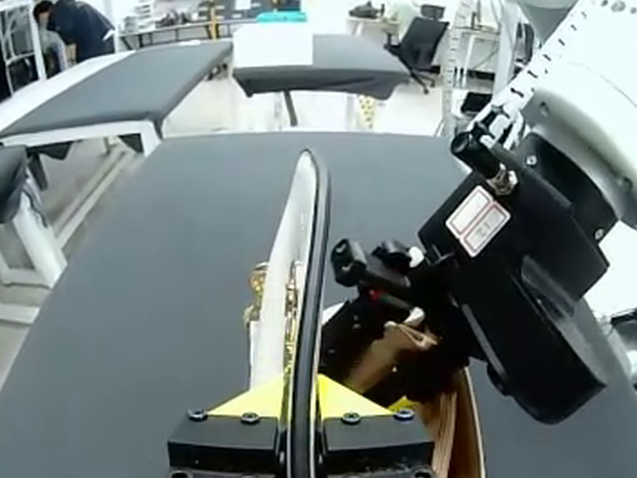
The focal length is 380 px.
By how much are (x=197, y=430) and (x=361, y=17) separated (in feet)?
17.81

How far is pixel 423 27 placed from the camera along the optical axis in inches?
149.29

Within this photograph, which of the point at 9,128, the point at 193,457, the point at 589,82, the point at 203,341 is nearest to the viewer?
the point at 193,457

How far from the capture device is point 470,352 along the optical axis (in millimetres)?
196

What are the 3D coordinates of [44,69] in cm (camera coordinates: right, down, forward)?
(-261.6, -166.1, 271.4)

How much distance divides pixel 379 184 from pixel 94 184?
214.9 centimetres

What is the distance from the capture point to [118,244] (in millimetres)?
495

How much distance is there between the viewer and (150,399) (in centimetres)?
30.8

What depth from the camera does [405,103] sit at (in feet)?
12.51

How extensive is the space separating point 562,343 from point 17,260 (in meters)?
2.14

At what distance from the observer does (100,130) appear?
1050 millimetres

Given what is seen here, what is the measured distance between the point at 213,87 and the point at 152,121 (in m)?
3.47

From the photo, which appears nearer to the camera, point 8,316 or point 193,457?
point 193,457

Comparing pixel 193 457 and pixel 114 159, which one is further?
pixel 114 159

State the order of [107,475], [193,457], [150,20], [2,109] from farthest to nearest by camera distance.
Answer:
[150,20]
[2,109]
[107,475]
[193,457]

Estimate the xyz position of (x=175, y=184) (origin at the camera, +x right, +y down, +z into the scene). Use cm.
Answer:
(-24.9, -9.6, 63.3)

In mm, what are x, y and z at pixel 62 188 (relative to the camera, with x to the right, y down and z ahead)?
(-1697, -344, 2116)

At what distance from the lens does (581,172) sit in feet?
0.43

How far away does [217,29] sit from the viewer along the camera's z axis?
4.45 meters

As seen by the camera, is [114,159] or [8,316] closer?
[8,316]

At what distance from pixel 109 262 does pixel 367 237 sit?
1.166 feet

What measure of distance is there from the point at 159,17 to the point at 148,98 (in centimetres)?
477.8

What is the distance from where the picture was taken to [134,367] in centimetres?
33.5
